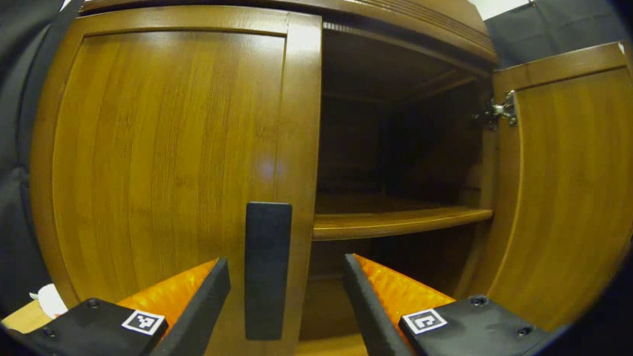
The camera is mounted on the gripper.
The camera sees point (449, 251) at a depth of 0.386m.
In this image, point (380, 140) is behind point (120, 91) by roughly 0.491m.
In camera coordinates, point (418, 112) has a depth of 0.487m.
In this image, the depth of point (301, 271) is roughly 0.190m.
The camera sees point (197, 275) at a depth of 0.118m.
